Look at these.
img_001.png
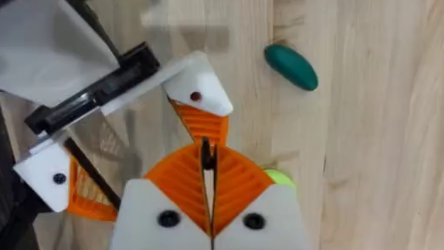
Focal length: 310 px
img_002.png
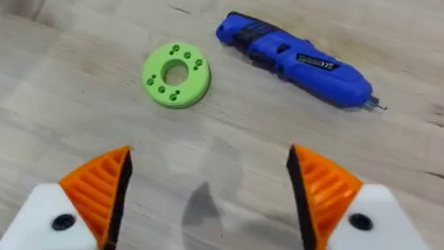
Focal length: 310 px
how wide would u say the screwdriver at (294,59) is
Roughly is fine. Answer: A gripper closing on the screwdriver at (294,59) needs an opening of about 5 cm.
